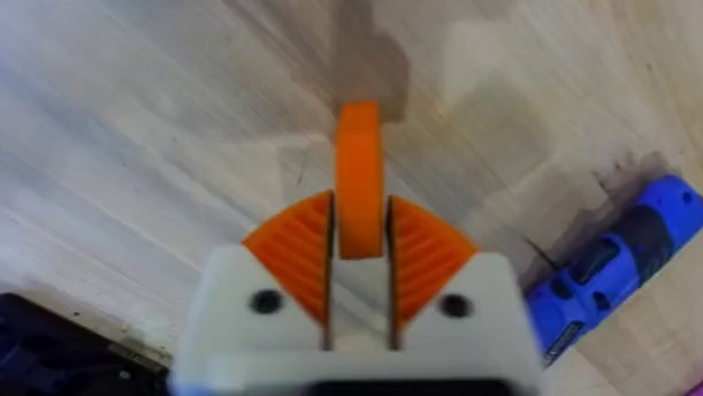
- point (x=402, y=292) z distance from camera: 0.149 m.
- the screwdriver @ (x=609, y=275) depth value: 0.279 m.
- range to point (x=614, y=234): 0.282 m.
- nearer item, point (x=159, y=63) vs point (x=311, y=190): Point (x=159, y=63).
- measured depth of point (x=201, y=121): 0.240 m.
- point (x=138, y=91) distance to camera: 0.229 m.
